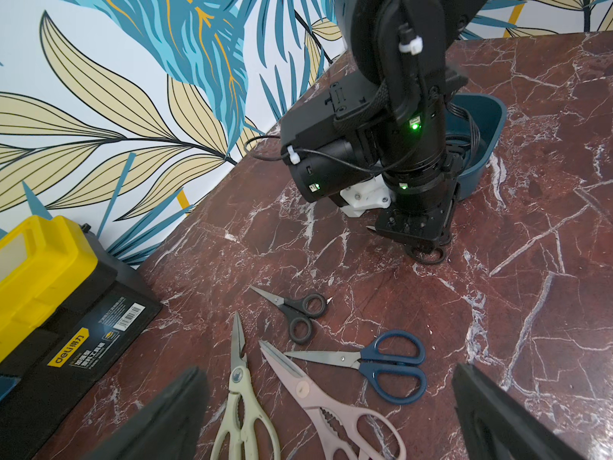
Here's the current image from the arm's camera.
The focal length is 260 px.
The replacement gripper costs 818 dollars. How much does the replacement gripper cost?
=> 818 dollars
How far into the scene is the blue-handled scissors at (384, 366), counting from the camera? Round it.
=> ~0.27 m
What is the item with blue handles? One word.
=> Scissors
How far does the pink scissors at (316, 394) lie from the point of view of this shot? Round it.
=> ~0.29 m
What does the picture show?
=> A black robotic gripper works over a reddish-brown marbled surface with several hand tools, a teal container and a yellow and black box.
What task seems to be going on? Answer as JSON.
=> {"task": "picking up and sorting scissors"}
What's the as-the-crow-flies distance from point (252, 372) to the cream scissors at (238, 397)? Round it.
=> ~0.03 m
